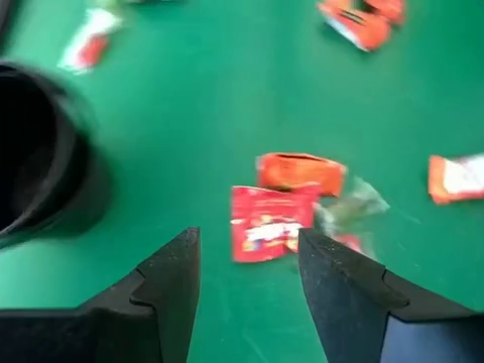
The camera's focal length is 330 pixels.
### What should the robot do to move the orange-wrapped candy @ (288, 170) to where the red candy packet @ (272, 213) is? Give the distances along the camera's left/right, up/down and forward/back.
Left by 1.6 cm, then down by 3.8 cm, then back by 0.7 cm.

### I'm curious, is the red candy packet narrower than 10 cm? Answer yes or no.
Yes.

